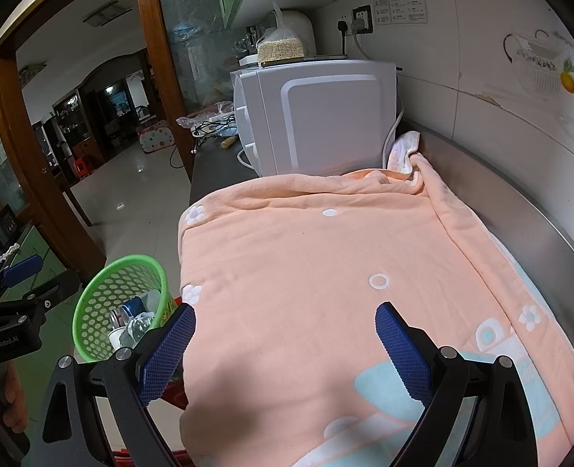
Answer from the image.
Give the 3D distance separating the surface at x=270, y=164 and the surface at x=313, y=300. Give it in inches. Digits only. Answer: 9.9
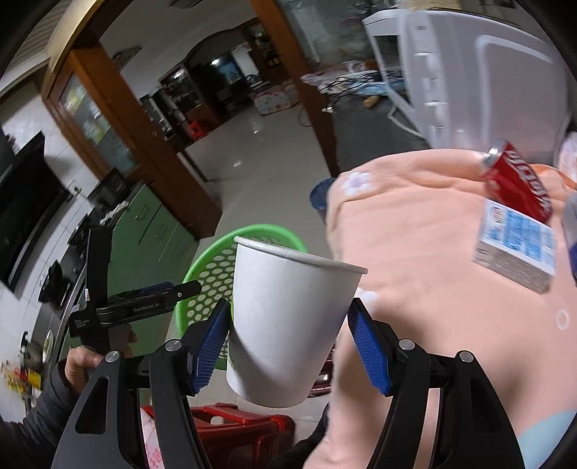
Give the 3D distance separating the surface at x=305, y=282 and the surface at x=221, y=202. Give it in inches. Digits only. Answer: 84.8
